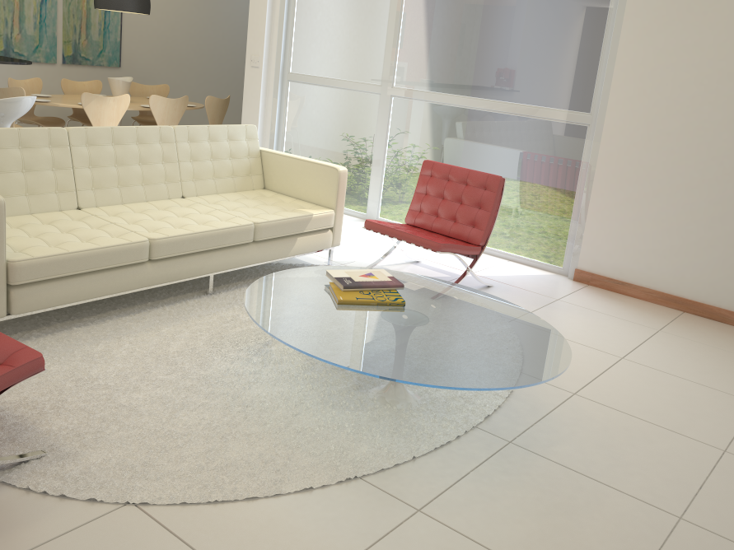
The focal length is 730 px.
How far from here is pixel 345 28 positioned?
6.72m

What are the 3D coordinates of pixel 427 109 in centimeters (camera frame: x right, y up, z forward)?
(53, 145, 633)

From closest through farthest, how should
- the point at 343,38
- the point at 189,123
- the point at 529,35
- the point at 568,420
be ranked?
1. the point at 568,420
2. the point at 529,35
3. the point at 343,38
4. the point at 189,123

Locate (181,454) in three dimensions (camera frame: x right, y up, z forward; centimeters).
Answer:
(-70, -67, 277)

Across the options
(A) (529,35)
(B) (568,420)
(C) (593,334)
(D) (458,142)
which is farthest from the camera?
(D) (458,142)

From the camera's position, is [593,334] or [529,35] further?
[529,35]

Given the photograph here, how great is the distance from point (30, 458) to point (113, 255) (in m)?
1.39

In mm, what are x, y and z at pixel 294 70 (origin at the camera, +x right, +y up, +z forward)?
(-727, 2053, 7189)

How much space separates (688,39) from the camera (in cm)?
491

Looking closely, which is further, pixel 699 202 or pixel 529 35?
pixel 529 35

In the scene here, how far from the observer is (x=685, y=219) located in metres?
5.13

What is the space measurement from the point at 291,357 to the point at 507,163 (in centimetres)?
303

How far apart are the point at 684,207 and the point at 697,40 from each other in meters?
1.13

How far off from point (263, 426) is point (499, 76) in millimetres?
3899

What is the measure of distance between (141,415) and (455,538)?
1355mm

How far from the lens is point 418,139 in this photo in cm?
644

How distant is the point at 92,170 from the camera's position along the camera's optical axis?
14.5ft

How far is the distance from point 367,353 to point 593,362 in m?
1.80

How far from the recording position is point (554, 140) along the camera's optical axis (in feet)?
18.6

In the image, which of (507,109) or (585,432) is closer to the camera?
(585,432)

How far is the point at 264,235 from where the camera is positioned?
15.2 ft

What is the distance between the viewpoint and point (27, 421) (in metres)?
2.87

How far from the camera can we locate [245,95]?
7.46 meters
